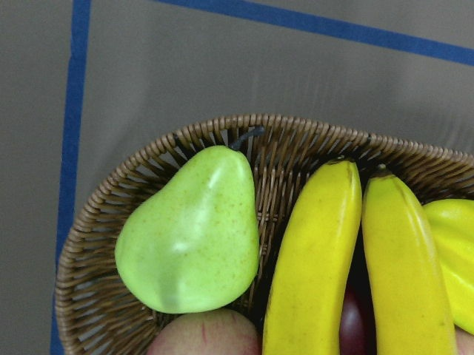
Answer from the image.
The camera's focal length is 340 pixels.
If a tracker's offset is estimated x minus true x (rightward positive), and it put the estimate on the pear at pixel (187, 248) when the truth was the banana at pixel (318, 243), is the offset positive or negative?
negative

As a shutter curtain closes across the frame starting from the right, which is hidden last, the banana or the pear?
the pear

